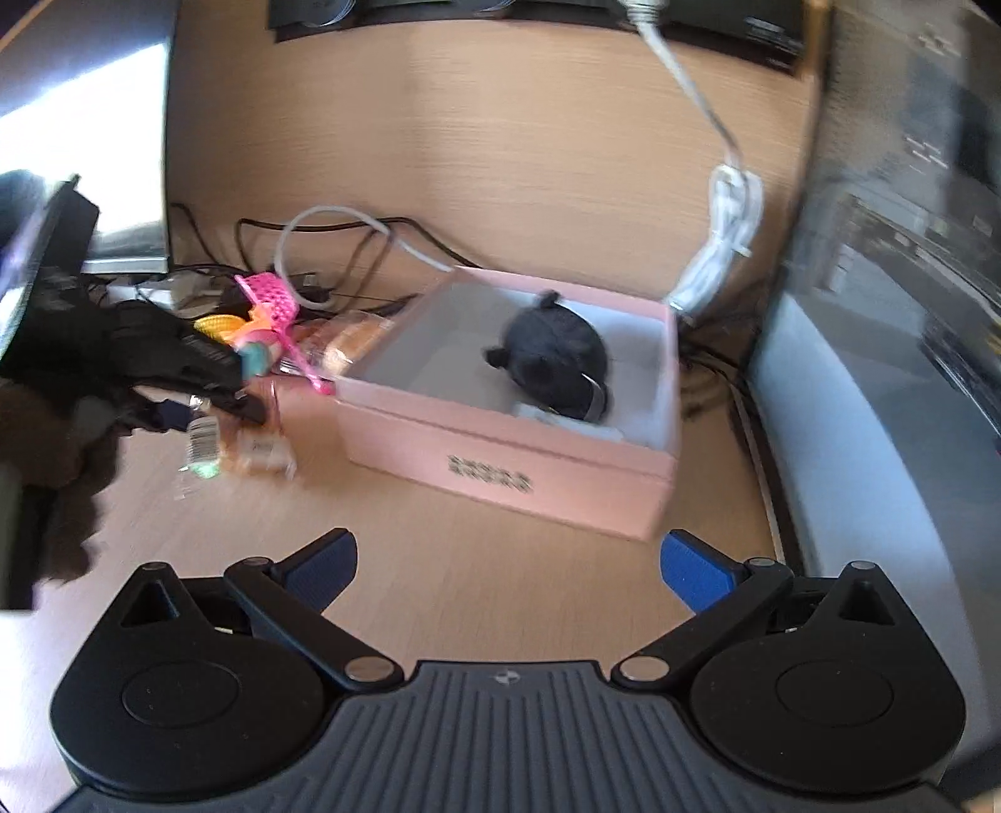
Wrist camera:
Which half, top or bottom, does the packet at (250, 450) occupy after the frame is given a three-quarter turn anticlockwise?
top
A person faces the camera. To push the packet at (250, 450) toward the plush, which way should they slide it, their right or left?
left
